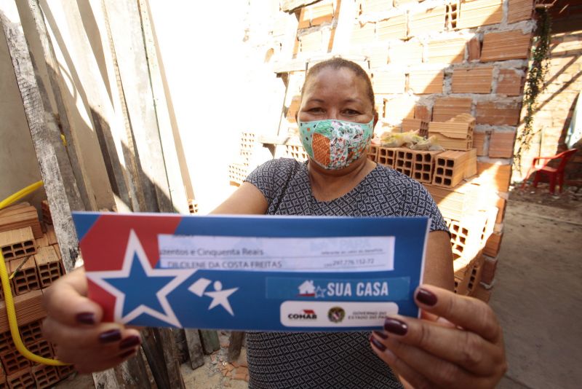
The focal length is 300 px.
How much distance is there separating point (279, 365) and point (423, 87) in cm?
267

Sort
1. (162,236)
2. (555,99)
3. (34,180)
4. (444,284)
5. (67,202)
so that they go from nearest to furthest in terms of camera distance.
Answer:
1. (162,236)
2. (444,284)
3. (67,202)
4. (34,180)
5. (555,99)

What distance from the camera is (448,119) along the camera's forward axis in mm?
2740

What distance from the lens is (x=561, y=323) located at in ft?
10.0

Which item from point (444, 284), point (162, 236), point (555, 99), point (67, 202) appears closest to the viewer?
point (162, 236)

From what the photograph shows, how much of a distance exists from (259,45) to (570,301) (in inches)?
194

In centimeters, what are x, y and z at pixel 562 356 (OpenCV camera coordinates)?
(240, 143, 266)

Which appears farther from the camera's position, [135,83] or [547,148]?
[547,148]

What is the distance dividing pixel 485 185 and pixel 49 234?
13.1 feet

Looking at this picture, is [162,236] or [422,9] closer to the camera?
[162,236]

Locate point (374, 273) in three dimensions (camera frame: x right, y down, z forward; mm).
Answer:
(183, 173, 664)

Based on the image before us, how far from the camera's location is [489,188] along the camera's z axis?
2.65 metres

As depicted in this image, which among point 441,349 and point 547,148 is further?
point 547,148

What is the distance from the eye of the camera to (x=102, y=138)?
2691 mm

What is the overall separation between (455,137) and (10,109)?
13.2 ft

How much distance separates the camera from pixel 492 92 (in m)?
2.48

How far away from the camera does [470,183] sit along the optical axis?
8.56 ft

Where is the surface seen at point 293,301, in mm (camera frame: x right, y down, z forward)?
(6, 246, 693)

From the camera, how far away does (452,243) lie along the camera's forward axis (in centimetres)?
258

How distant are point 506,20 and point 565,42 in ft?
20.4

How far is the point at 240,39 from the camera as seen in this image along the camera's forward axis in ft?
14.7

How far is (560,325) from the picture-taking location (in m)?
3.02

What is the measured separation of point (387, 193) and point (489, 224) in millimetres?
2014
